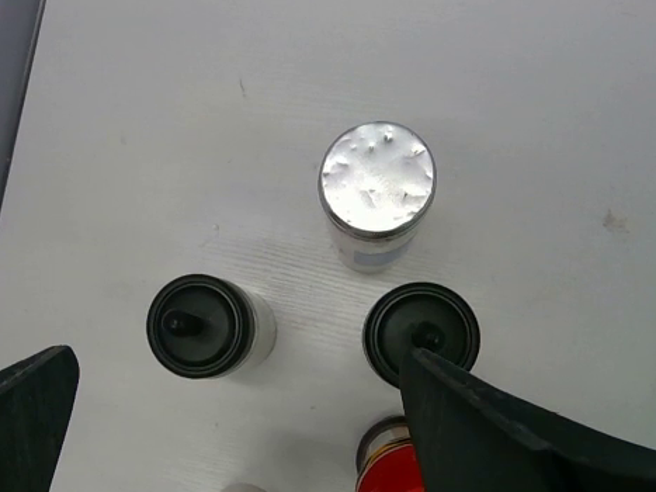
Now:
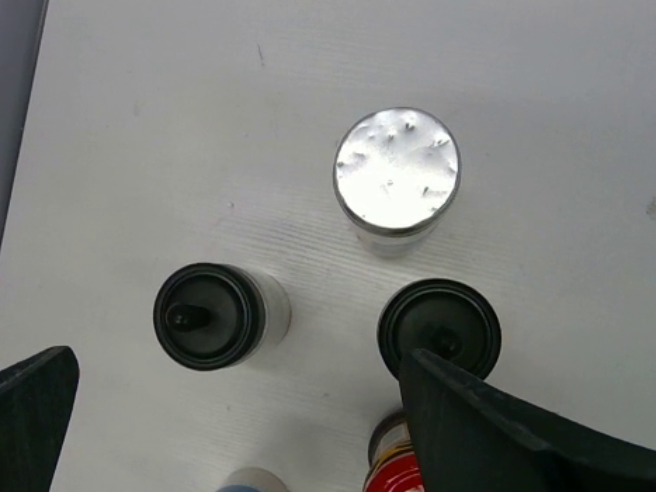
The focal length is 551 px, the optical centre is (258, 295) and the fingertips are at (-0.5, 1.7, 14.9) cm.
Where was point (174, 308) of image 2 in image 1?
[170, 313]
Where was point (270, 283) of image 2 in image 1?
[256, 299]
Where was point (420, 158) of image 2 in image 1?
[399, 166]
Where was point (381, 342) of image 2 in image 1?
[367, 347]
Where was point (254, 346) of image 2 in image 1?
[244, 356]
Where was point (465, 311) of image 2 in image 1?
[447, 313]
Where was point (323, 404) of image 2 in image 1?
[310, 417]
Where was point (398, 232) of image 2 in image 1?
[380, 236]
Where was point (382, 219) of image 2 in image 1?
[365, 224]
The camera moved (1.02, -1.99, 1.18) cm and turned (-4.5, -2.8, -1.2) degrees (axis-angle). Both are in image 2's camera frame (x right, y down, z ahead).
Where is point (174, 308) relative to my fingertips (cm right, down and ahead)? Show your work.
In image 1: (170, 313)
Lens distortion: small
With the camera's turn undone = (170, 313) rotated by (4.5, 2.8, 1.2) degrees = (197, 268)
Disparity in y = 268 - 308 = -40 px
Pixels from centre = 268 - 295 = -27 px
Depth = (focal length * move down - pixels from centre * move ahead) / disparity = (551 * (-1.99) - (-27) * 1.18) / (-40) = (-1096.49 - (-31.86)) / (-40) = -1064.63 / (-40) = 26.6 cm
Right of the camera = (x - centre x) * depth / focal length = (174 - 258) * 26.6 / 551 = -4.1 cm
Down from the camera = (y - centre y) * depth / focal length = (308 - 295) * 26.6 / 551 = 0.6 cm
Offset = (right, down, depth) - fingertips = (-4.1, 0.6, 26.6) - (-0.5, 1.7, 14.9) = (-3.6, -1.1, 11.7) cm
Between the fingers? no
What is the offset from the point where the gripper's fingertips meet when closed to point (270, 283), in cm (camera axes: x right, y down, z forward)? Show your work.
In image 1: (256, 299)
Lens distortion: small
With the camera's turn undone = (256, 299) rotated by (4.5, 2.8, 1.2) degrees = (283, 256)
Disparity in y = 256 - 283 = -27 px
Pixels from centre = 256 - 295 = -39 px
Depth = (focal length * move down - pixels from centre * move ahead) / disparity = (551 * (-1.99) - (-39) * 1.18) / (-27) = (-1096.49 - (-46.02)) / (-27) = -1050.47 / (-27) = 38.9 cm
Right of the camera = (x - centre x) * depth / focal length = (270 - 258) * 38.9 / 551 = 0.8 cm
Down from the camera = (y - centre y) * depth / focal length = (283 - 295) * 38.9 / 551 = -0.8 cm
Offset = (right, down, depth) - fingertips = (0.8, -0.8, 38.9) - (-0.5, 1.7, 14.9) = (1.3, -2.5, 24.0) cm
Between the fingers? no
